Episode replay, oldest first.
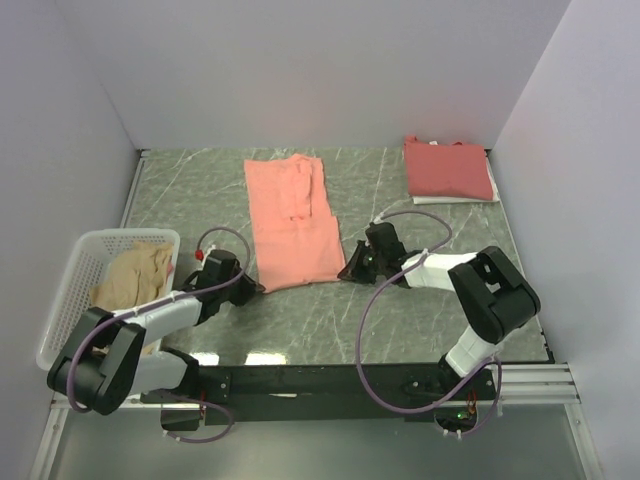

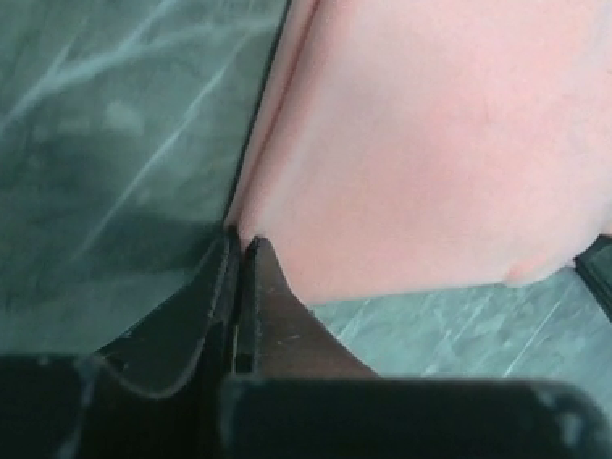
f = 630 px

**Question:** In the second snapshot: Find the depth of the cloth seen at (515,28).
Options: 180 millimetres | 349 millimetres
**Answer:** 180 millimetres

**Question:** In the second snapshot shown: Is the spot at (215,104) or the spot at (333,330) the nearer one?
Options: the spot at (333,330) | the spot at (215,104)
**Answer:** the spot at (215,104)

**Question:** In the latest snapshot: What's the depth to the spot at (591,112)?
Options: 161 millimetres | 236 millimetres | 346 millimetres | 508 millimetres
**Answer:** 236 millimetres

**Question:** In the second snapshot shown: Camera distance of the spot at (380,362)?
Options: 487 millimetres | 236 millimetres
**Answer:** 236 millimetres

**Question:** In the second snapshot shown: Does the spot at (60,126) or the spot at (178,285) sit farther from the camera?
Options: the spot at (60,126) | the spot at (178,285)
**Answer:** the spot at (178,285)

